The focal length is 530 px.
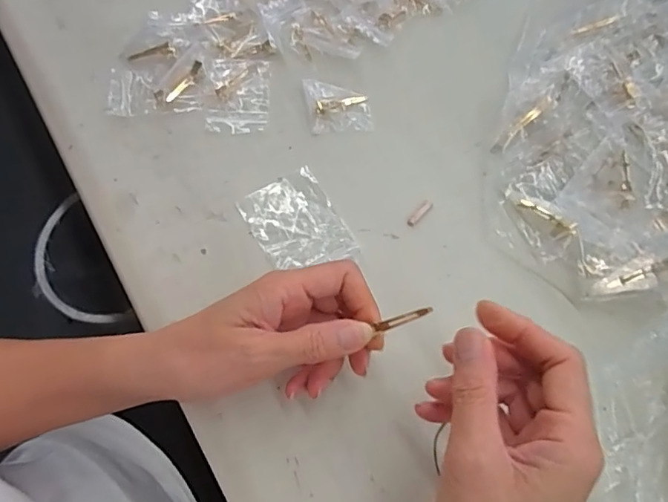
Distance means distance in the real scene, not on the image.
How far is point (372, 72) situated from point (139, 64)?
0.642ft

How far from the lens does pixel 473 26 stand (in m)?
0.461

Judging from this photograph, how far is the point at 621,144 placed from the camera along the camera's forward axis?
14.84 inches

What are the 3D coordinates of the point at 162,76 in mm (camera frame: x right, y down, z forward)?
(-142, -144, 436)

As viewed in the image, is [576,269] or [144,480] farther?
[144,480]

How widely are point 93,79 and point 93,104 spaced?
2.6cm

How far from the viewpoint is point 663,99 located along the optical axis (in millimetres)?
384

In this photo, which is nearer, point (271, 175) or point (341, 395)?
point (341, 395)

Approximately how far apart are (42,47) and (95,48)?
1.86 inches

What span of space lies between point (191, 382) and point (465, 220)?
22.3 centimetres

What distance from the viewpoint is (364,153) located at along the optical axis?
1.356 ft

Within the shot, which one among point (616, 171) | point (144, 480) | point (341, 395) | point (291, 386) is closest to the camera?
point (291, 386)

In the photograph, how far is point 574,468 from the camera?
0.218 m

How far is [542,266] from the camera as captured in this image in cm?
36.9

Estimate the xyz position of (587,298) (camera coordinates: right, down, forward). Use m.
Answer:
(0.171, 0.032, 0.356)

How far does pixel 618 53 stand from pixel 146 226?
1.270 feet

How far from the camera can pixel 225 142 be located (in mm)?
416

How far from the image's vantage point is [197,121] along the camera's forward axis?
1.384 feet

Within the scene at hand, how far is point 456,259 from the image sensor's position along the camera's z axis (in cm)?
37.7

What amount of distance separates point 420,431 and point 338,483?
58 mm

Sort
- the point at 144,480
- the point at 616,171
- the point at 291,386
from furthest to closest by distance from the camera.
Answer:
the point at 144,480 > the point at 616,171 > the point at 291,386

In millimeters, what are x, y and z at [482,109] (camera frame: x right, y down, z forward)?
(119, -113, 422)

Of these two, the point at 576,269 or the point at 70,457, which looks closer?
the point at 576,269
